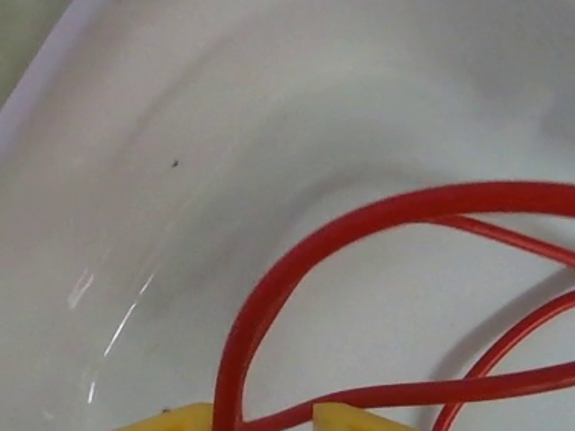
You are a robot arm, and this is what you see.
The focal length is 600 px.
> Along the approach axis only, how far from the fingertips to the white bin at column 60, row 161?
(a) 3 cm
(b) 17 cm
(c) 10 cm
(d) 6 cm
(a)
> How far left or right of the fingertips is the white bin at column 60, row 161?
(a) 4 cm to the left
(b) 4 cm to the right
(a)
